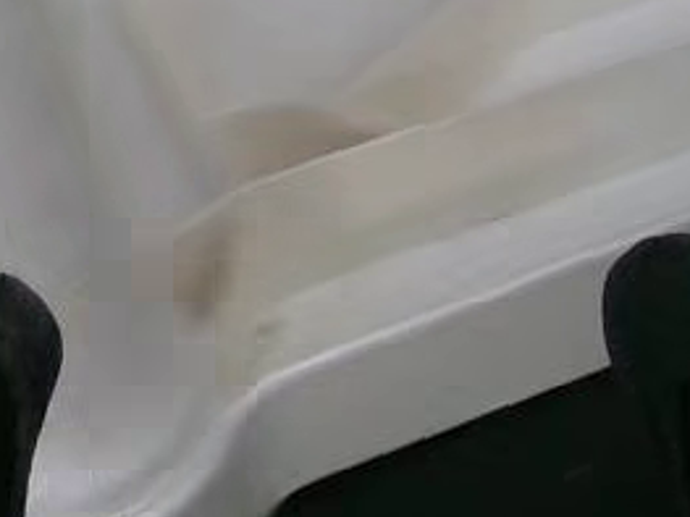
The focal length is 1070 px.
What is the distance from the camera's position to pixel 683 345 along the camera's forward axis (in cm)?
9.2

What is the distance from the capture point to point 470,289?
0.724 feet

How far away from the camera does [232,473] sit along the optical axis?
0.689 feet

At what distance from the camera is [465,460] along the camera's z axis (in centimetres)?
23.9

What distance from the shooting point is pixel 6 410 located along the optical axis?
0.087m

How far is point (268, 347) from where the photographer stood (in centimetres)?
21.6
